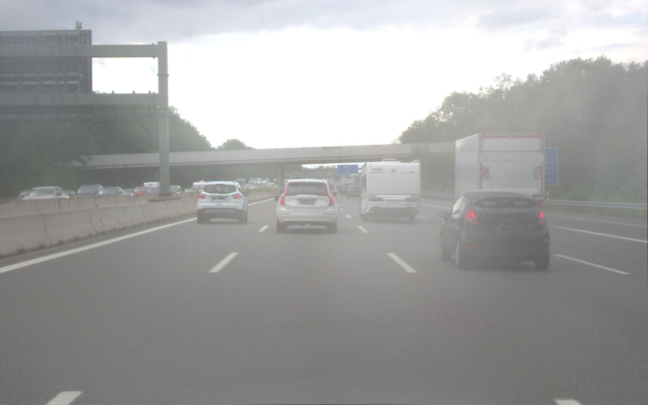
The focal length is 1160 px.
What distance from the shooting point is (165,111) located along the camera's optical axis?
70079 millimetres

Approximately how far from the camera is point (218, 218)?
143 feet

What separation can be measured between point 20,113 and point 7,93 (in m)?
1.61

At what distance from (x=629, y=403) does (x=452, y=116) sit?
115 ft

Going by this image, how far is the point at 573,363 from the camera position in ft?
33.0

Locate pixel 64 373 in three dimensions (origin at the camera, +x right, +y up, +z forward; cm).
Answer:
(-208, -141, 936)

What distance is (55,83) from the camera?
70078 mm

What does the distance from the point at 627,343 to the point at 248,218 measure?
32.8 m

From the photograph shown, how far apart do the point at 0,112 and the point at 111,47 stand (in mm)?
8639

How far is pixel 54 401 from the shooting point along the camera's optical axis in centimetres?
788

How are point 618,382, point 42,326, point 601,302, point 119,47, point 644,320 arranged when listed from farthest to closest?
1. point 119,47
2. point 601,302
3. point 644,320
4. point 42,326
5. point 618,382

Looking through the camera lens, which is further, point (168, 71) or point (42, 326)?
point (168, 71)

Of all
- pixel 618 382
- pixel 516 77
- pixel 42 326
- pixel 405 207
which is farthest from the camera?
pixel 405 207

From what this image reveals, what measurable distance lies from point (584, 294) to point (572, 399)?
334 inches

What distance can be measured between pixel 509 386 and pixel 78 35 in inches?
2577

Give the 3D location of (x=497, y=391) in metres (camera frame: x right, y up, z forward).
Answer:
(1.32, -1.44, 8.68)

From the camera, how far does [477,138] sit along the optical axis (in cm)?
4268

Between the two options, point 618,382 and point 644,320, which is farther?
point 644,320

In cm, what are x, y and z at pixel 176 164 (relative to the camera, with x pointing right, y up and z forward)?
(-869, 200, 6891)

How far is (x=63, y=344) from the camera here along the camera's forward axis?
10.8m

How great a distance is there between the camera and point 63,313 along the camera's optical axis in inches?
535

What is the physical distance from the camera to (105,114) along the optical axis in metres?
70.1

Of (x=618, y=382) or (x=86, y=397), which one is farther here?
(x=618, y=382)
